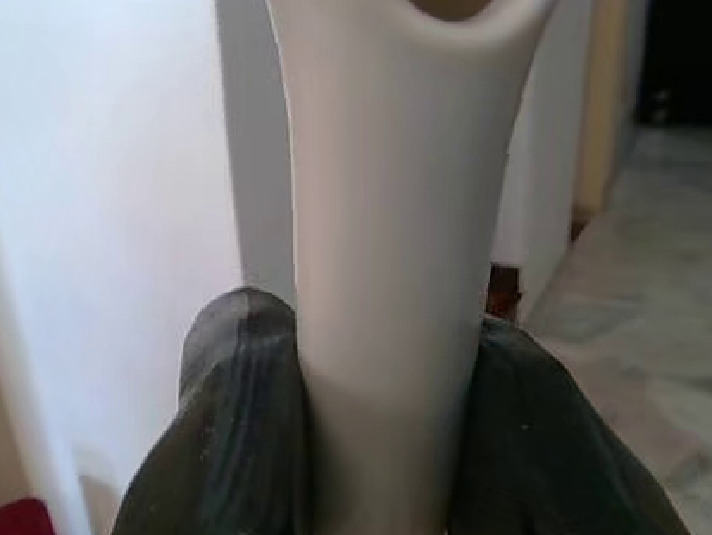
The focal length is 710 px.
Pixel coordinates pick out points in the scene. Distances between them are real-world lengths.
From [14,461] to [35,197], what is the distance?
1.454 feet

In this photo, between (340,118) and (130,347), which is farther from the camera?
(130,347)

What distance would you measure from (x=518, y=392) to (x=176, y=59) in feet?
1.803

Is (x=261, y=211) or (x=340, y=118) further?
(x=261, y=211)

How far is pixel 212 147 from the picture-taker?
582 millimetres

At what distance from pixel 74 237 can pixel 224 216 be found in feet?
0.731

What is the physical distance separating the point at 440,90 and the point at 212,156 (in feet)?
1.787

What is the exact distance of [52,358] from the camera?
2.727ft

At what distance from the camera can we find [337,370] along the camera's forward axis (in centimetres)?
7.3

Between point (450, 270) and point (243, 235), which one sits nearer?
point (450, 270)

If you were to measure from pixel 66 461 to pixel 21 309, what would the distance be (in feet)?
0.739

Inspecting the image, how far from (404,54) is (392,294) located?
0.022 m

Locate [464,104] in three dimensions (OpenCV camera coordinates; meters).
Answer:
(0.009, -0.014, 0.062)

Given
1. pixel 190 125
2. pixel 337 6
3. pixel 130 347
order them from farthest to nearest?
1. pixel 130 347
2. pixel 190 125
3. pixel 337 6

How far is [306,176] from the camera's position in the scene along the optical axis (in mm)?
67

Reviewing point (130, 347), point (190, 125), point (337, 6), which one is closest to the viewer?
point (337, 6)

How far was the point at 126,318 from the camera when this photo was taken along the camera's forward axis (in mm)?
736

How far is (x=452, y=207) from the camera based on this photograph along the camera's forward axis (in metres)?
0.066

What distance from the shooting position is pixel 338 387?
7.3 centimetres

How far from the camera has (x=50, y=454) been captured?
36.35 inches

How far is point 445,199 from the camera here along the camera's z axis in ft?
0.216

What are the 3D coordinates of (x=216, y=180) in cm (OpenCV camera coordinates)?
(-11.9, -7.4, 59.5)

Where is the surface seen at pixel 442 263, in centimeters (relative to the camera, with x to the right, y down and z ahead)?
(0.8, 0.0, 6.8)
